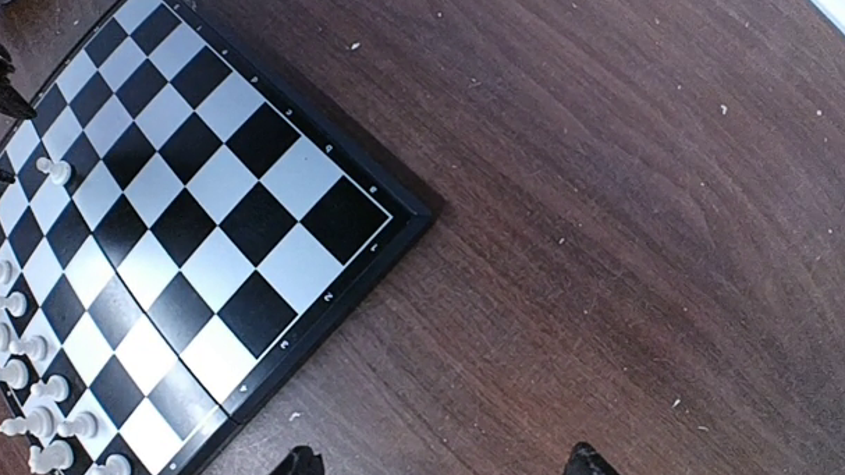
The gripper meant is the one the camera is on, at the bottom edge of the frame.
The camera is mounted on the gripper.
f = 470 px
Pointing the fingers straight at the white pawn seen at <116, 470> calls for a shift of 0.177 meters to the left and 0.118 meters down.
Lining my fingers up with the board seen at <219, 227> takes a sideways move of 0.111 meters to the left.
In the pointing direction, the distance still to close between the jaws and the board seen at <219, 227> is 0.139 meters.
